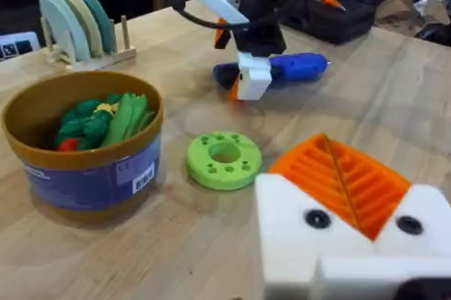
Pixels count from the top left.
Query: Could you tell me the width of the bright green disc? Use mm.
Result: About 86 mm.
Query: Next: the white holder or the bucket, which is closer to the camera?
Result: The bucket.
